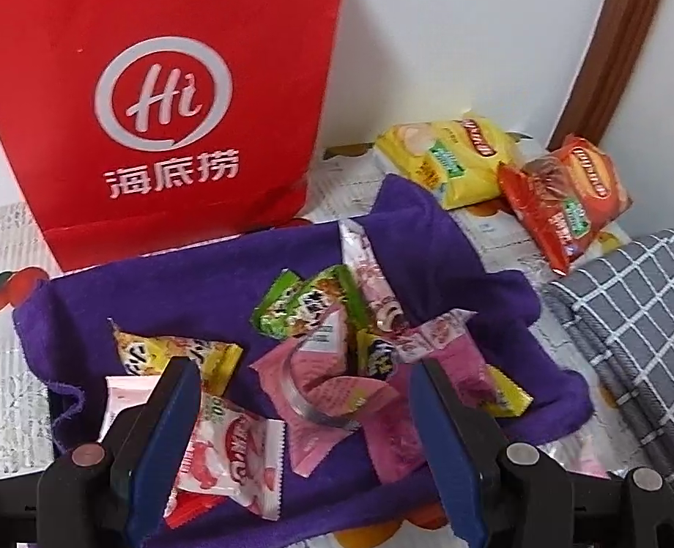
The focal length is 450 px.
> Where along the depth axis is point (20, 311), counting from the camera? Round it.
26 centimetres
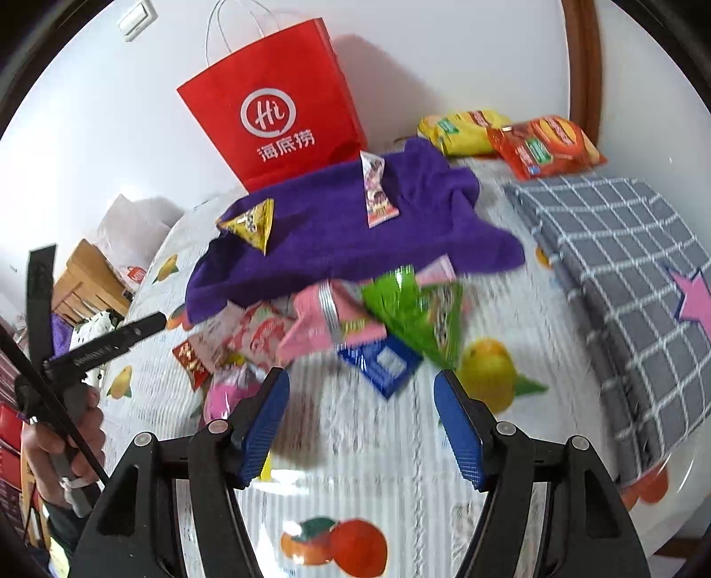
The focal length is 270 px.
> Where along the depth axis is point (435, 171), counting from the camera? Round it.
31 centimetres
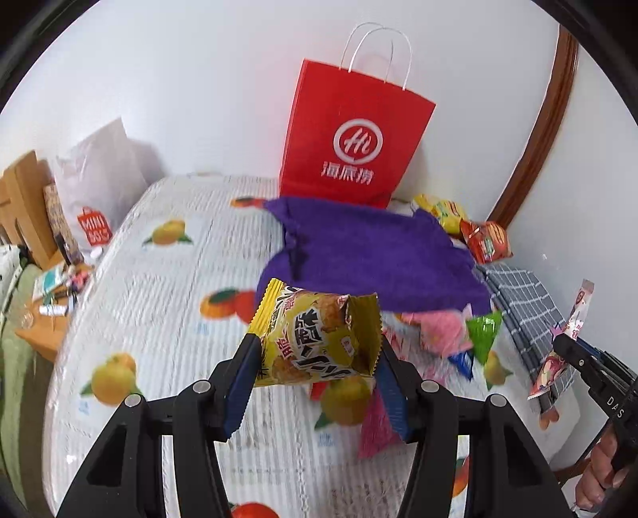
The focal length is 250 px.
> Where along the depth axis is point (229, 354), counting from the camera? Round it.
23 centimetres
